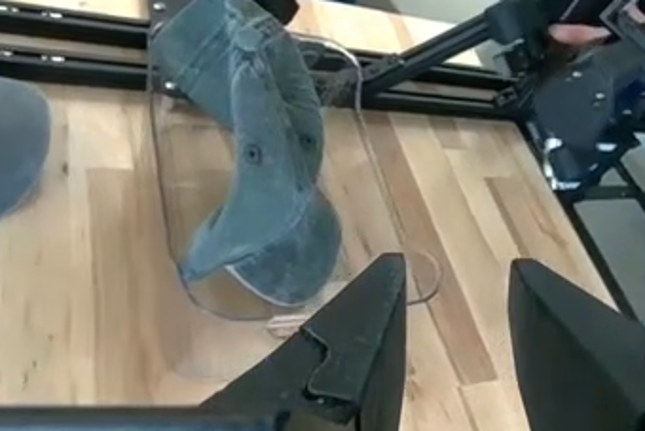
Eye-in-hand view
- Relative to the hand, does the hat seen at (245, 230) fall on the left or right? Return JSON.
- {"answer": "left"}
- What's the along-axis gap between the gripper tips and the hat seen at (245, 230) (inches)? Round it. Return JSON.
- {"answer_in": 8}
